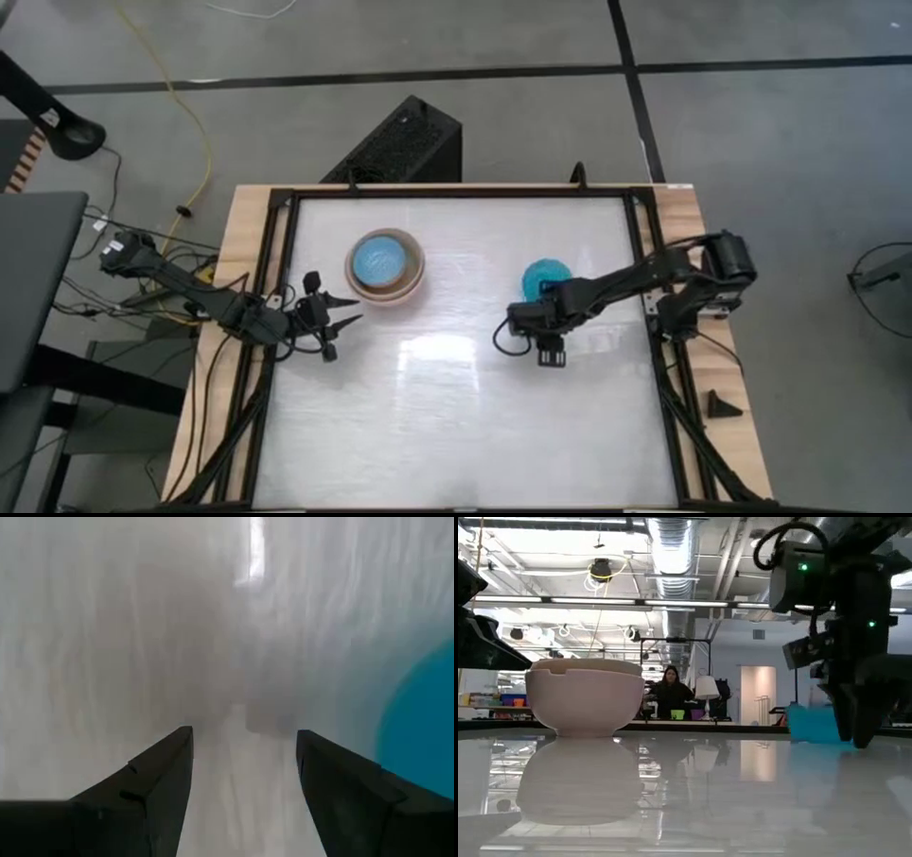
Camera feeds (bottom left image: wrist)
Question: Tell me the distance from the viewpoint to the teal bowl at (451, 729). No need to be exact. Tell me briefly.
Answer: It's 0.11 m away.

Question: Operator question: is the teal bowl at (451, 729) on the right of the gripper? Return a boolean.
Answer: true

